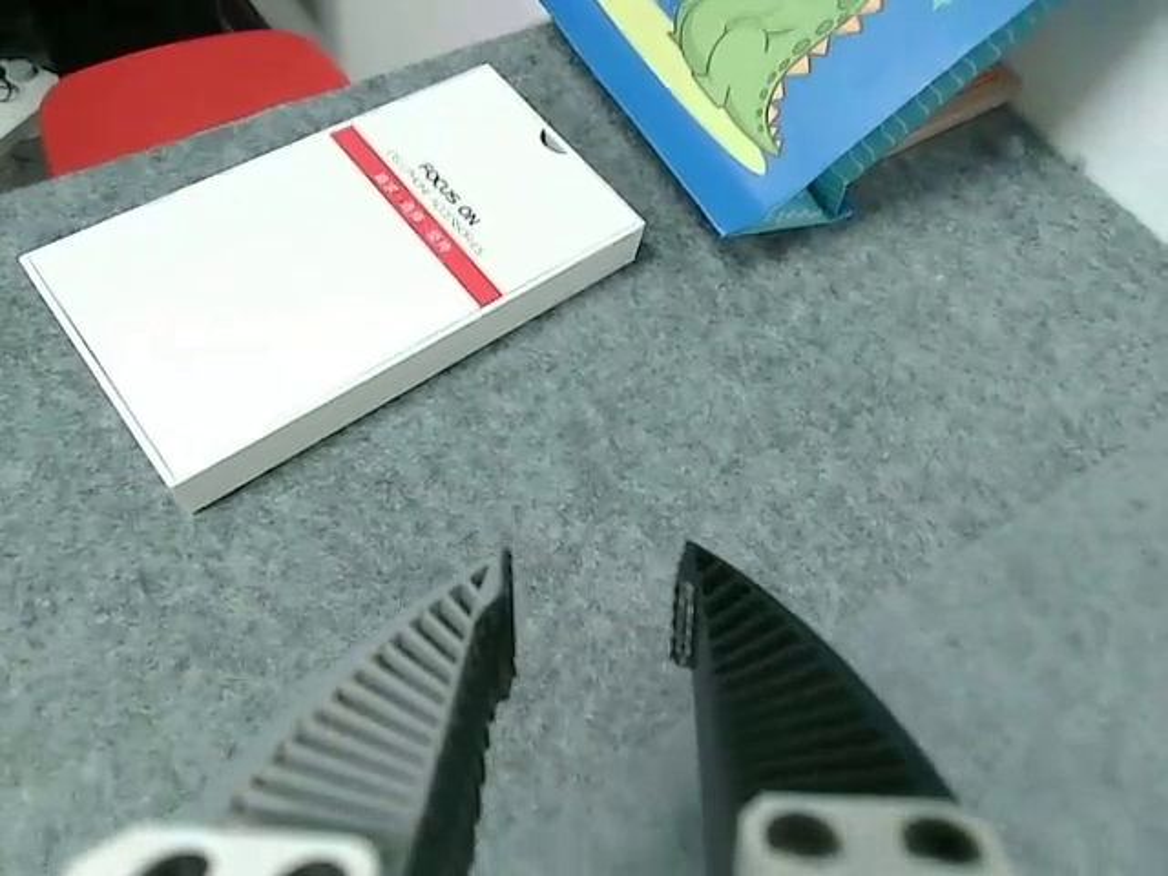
1. Check the length of the white box at [329, 276]. Use a full sentence.
Based on the photo, the length of the white box at [329, 276] is estimated at 17.9 centimeters.
2. What's the actual width across the white box at [329, 276]? Tell me briefly.
Measured across, the white box at [329, 276] comes to 9.7 centimeters.
3. Tell me the distance between the camera and the white box at [329, 276]. Tell me briefly.
The white box at [329, 276] sits 26.7 centimeters from the camera.
